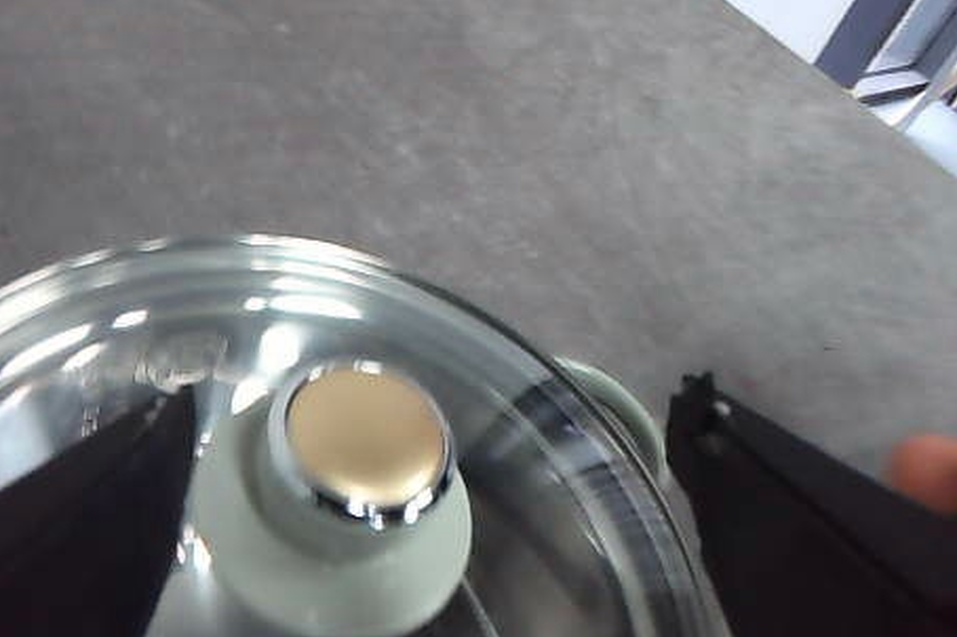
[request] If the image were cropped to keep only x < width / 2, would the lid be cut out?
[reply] no
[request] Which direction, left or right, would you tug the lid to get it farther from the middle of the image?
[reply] left
